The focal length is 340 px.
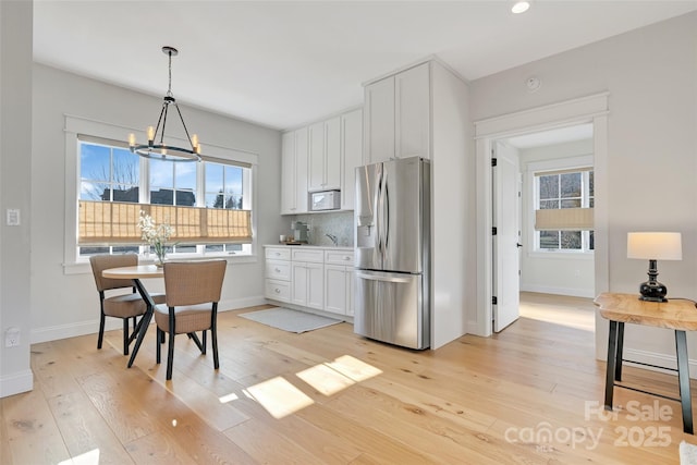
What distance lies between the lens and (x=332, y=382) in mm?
2523

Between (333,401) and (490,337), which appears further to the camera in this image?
(490,337)

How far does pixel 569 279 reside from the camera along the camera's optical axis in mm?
6188

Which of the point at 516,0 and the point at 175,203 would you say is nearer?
the point at 516,0

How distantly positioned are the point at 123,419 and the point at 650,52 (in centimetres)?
463

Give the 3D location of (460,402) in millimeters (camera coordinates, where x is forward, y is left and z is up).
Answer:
(2221, -731, -1113)

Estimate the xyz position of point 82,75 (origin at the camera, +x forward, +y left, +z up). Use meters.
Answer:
(3.66, 2.88, 1.69)

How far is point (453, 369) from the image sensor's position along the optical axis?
2770mm

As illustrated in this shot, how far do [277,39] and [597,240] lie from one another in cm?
331

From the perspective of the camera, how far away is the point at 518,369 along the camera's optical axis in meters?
2.76

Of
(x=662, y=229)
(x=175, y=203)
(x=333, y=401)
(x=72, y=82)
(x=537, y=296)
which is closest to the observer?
(x=333, y=401)

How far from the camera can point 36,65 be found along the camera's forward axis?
11.2 feet

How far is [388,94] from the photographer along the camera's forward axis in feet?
11.7

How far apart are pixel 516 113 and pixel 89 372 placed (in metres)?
4.46

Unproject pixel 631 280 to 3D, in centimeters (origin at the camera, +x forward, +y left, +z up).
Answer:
(282, -235, -40)

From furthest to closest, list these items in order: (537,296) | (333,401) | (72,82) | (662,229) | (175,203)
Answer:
(537,296)
(175,203)
(72,82)
(662,229)
(333,401)

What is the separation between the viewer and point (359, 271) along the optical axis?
11.7ft

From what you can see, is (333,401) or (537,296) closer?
(333,401)

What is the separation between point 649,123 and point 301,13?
9.58 feet

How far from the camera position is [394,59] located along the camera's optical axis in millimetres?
3293

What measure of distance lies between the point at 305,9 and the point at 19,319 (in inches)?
119

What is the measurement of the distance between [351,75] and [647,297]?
3226mm

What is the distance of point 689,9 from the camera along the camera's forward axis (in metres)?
2.55
